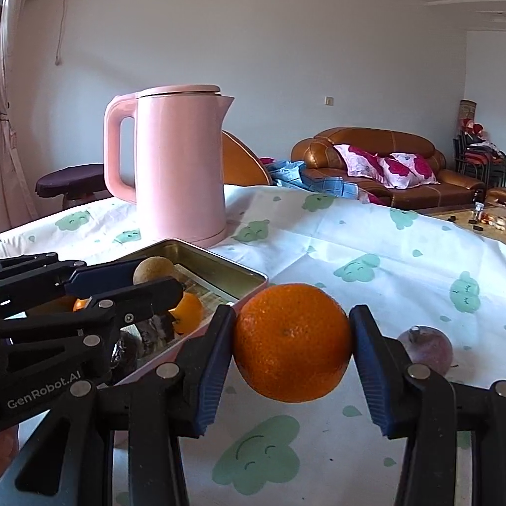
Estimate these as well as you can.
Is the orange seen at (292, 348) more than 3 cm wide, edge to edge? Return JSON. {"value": true}
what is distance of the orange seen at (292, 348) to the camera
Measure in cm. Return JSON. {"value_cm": 9.6}
